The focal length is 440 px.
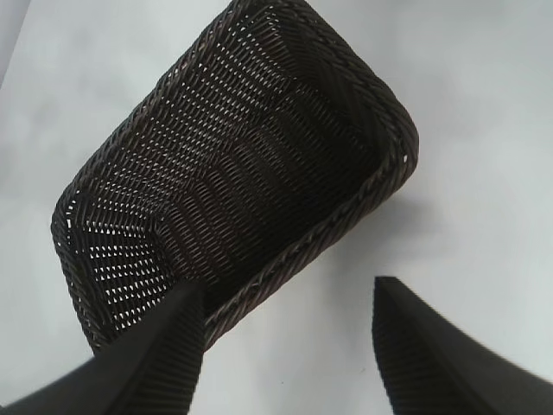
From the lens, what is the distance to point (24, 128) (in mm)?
568

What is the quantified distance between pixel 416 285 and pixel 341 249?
0.060 m

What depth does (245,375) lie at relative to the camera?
35.4 cm

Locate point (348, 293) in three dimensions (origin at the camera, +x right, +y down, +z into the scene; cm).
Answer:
(5.2, 7.1, 33.1)

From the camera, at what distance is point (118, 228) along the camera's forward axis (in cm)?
38.0

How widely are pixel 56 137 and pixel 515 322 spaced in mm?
509

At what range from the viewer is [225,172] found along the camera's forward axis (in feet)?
1.295

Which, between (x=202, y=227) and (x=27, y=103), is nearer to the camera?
(x=202, y=227)

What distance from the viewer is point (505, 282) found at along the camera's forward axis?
0.946ft

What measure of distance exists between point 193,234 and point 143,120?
11.4cm

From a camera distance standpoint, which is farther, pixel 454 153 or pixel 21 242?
pixel 21 242

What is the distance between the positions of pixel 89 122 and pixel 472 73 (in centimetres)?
40.5

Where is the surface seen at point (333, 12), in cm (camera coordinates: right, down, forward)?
(4.8, -16.4, 39.4)

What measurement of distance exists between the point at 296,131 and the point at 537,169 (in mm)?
178

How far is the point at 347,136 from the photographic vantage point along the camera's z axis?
349 millimetres

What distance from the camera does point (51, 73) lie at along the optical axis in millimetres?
566

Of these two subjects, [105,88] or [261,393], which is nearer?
[261,393]

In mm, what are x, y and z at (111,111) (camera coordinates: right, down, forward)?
(-188, -96, 499)

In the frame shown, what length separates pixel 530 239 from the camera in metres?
0.287

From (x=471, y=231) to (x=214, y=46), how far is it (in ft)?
0.720

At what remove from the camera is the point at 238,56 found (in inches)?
13.09
